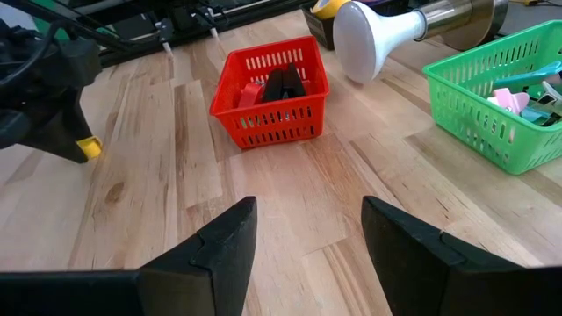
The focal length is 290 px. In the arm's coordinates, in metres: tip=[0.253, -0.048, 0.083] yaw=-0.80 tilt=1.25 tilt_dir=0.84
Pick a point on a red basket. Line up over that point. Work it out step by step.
Red basket: pixel (282, 121)
Going straight down, the gripper lands at: (336, 314)
Offset right in the image: about -0.029 m
Offset up in the image: about 0.169 m
Image right, in the arm's axes = (cos(yaw), sin(yaw)) = (cos(-0.80), sin(-0.80)) = (0.697, -0.717)
Image up, in the arm's axes = (-sin(yaw), cos(yaw)) = (0.717, 0.697)
Move = offset right * image right + offset up * image up = -0.029 * (0.697, -0.717) + 0.169 * (0.717, 0.697) = (0.101, 0.139) m
Goal = tip + move = (0.253, -0.048) + (0.101, 0.139) = (0.354, 0.091) m
Length of the move = sqrt(0.101^2 + 0.139^2) = 0.172 m
Lined up before moving (within 0.02 m)? 0.172 >= 0.02, so no
